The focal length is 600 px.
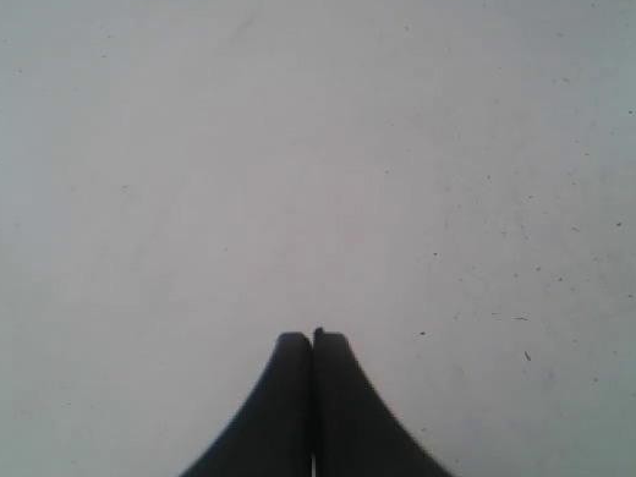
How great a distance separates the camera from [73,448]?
0.786ft

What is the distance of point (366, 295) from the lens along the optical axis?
0.900 ft

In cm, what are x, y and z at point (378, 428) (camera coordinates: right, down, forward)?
(0.8, 2.6, 8.3)

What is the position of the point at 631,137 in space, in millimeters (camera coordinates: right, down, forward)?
(162, -52, 316)

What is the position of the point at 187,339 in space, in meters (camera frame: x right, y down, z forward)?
(-0.058, 0.045, 0.267)

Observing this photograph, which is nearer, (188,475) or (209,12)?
(188,475)

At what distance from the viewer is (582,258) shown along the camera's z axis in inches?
11.00

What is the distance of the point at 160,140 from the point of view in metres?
0.342

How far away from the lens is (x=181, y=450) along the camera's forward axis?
237 mm

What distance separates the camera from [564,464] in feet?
0.742

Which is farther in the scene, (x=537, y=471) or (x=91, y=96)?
(x=91, y=96)

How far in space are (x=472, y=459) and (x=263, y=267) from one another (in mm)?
122

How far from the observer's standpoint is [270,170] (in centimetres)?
32.2

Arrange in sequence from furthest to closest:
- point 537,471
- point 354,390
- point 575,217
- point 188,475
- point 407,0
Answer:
point 407,0 > point 575,217 > point 537,471 > point 354,390 > point 188,475

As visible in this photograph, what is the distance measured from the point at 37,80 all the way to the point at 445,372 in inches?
12.30

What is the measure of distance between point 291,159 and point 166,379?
133 mm

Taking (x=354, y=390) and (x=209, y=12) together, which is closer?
(x=354, y=390)

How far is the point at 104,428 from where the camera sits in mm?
244

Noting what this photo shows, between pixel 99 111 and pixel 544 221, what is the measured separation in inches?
10.21

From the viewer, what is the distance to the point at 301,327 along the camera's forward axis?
0.267 metres

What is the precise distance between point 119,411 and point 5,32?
31.4 centimetres

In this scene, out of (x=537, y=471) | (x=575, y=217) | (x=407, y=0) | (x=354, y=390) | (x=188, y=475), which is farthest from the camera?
(x=407, y=0)

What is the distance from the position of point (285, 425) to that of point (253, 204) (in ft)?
0.760
